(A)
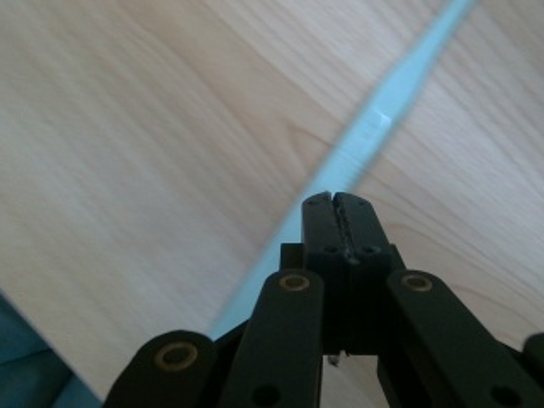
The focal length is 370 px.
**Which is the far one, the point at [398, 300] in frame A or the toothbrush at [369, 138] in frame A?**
The toothbrush at [369, 138] in frame A.

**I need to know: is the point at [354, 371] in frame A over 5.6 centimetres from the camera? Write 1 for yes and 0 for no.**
1

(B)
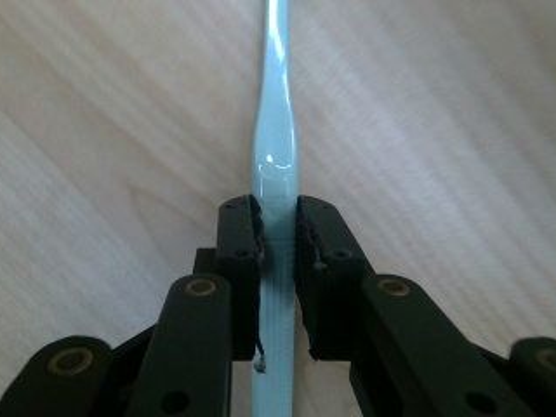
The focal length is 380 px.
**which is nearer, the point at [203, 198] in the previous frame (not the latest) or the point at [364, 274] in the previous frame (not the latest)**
The point at [364, 274] in the previous frame (not the latest).

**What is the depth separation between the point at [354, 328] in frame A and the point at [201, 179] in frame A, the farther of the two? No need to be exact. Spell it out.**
Six centimetres.

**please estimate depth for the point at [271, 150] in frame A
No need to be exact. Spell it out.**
Thirteen centimetres.

